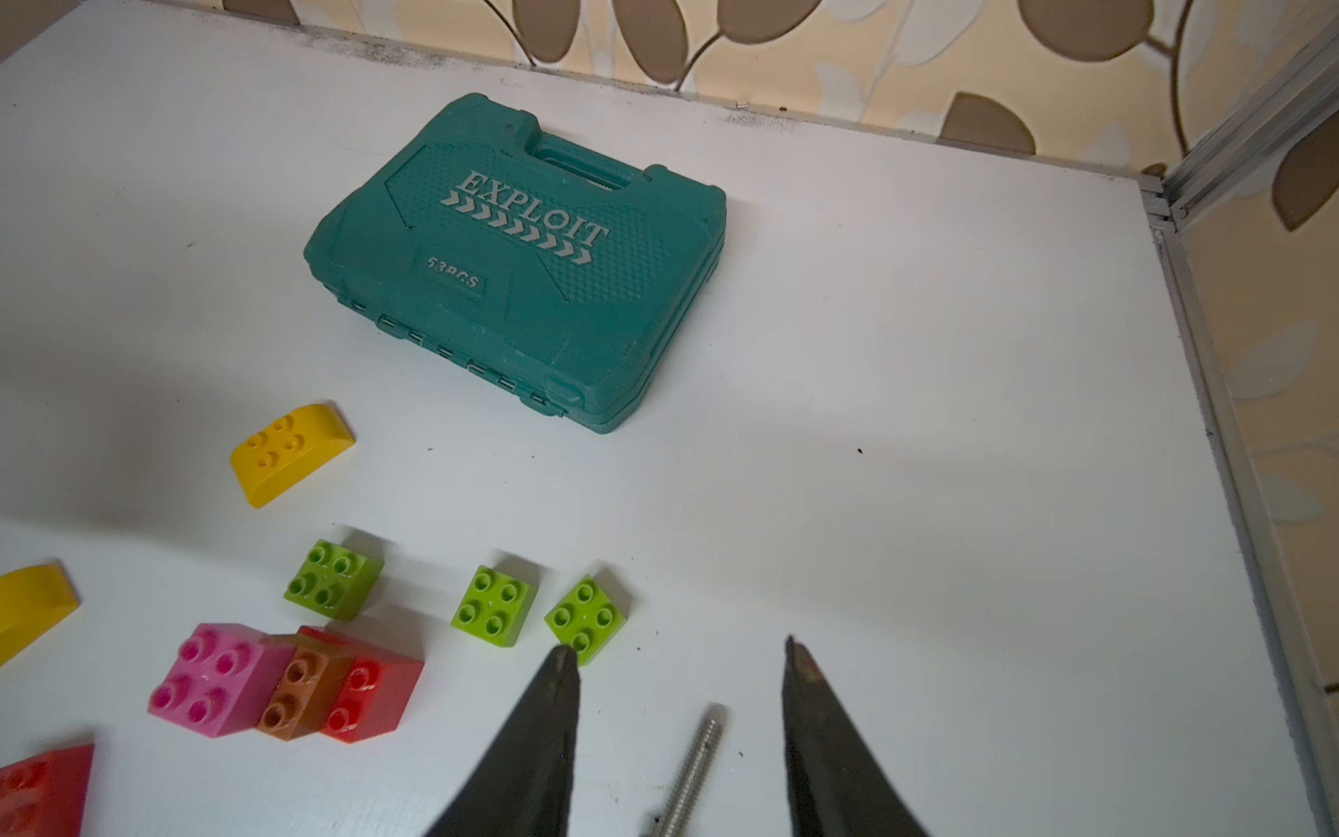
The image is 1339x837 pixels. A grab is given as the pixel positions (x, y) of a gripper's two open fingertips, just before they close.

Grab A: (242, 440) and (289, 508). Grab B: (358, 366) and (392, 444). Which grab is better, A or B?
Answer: A

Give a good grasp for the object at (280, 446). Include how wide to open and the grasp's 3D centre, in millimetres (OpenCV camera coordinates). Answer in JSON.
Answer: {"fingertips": [[279, 414], [308, 499]], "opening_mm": 66, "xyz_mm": [-253, 27, 305]}

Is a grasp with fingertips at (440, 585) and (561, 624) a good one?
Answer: No

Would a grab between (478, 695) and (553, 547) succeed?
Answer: Yes

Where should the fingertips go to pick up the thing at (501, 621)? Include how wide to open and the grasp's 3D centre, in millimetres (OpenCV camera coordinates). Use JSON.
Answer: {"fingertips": [[464, 667], [526, 555]], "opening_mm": 62, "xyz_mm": [-106, 107, 272]}

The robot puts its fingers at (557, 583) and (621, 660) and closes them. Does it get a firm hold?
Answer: Yes

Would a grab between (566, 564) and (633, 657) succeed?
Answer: Yes

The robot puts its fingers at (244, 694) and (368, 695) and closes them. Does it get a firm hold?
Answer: No

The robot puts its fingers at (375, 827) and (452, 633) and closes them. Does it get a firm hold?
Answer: No

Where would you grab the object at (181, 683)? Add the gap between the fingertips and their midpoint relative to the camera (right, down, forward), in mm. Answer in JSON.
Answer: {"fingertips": [[246, 765], [326, 615]], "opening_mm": 58, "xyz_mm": [-181, 118, 215]}

